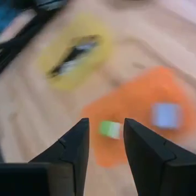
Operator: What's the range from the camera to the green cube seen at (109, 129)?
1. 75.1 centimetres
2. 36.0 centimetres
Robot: 2.
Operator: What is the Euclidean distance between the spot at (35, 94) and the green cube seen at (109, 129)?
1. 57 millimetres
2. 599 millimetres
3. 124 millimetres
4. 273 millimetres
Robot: 4.
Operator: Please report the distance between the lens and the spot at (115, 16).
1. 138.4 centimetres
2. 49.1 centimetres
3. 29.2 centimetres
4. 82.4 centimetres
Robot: 2.
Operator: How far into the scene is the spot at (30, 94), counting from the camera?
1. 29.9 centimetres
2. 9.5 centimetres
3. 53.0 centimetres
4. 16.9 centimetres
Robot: 3.
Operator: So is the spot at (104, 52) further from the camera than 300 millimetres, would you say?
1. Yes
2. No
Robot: 1.
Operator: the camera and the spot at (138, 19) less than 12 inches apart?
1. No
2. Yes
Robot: 1.
